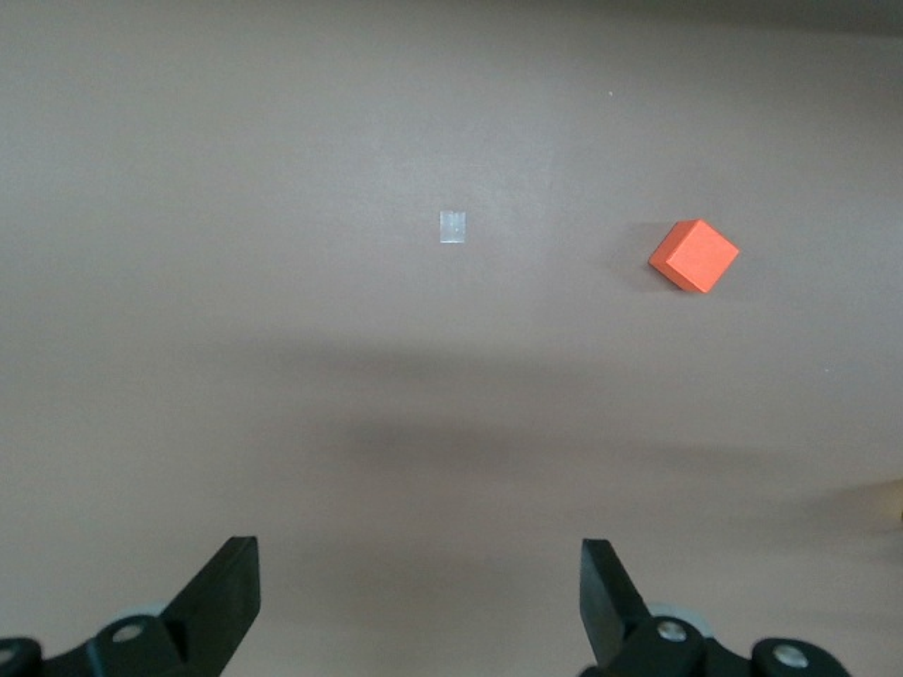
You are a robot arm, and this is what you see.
Let me know the depth of the orange cube near (694, 254).
[A] 108.2 centimeters
[B] 49.5 centimeters
-> B
I'm curious how wide the orange cube near (694, 254) is.
[A] 6.1 centimeters
[B] 3.3 centimeters
[C] 1.8 centimeters
[D] 1.0 centimeters
-> A
